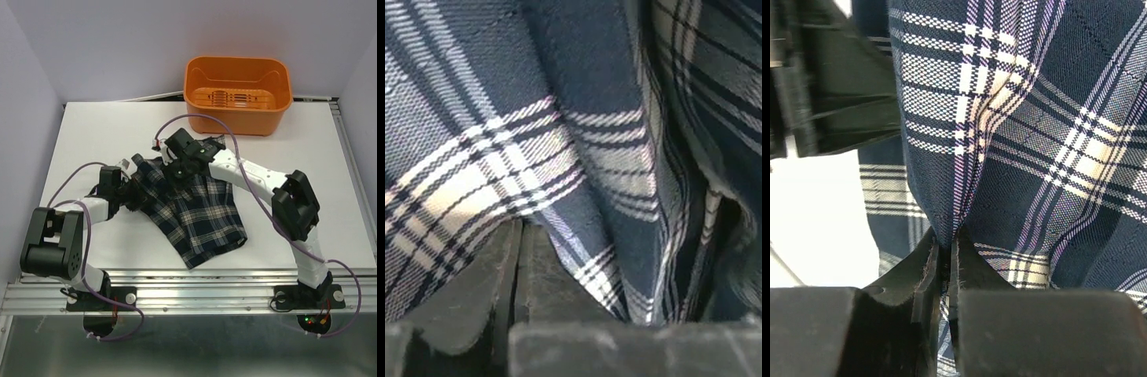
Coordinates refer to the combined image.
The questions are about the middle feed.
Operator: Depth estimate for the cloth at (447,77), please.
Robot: Roughly 110 mm
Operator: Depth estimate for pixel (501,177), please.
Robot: Roughly 132 mm
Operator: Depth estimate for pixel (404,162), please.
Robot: Roughly 114 mm
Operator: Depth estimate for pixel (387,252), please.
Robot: Roughly 121 mm
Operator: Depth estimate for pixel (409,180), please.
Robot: Roughly 117 mm
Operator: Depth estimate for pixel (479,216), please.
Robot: Roughly 135 mm
